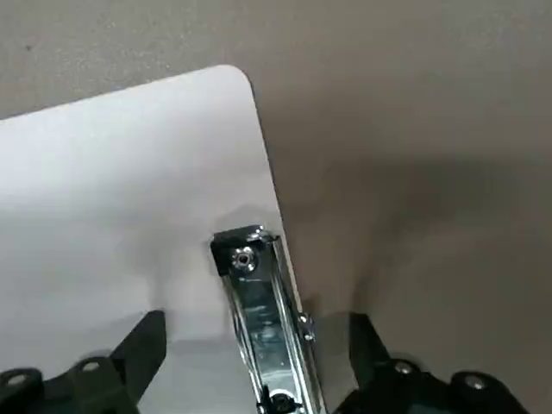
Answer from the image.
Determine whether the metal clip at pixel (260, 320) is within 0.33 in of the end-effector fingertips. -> no
